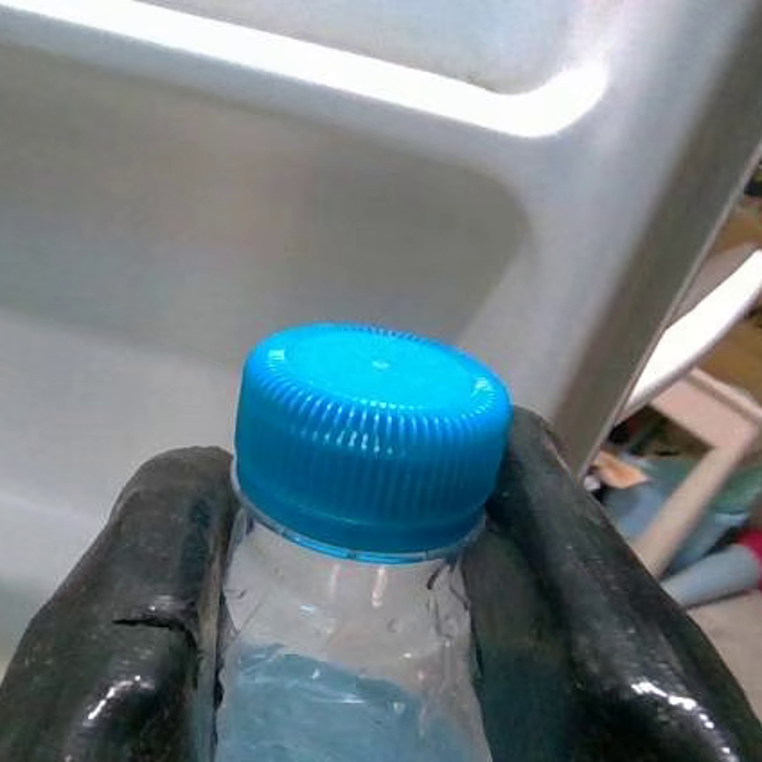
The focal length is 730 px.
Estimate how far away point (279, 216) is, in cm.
19.3
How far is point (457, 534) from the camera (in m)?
0.075
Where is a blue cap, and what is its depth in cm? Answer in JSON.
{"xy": [369, 430], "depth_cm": 6.7}
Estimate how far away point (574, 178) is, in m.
0.162
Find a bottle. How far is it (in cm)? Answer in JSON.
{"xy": [389, 468], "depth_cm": 6.8}
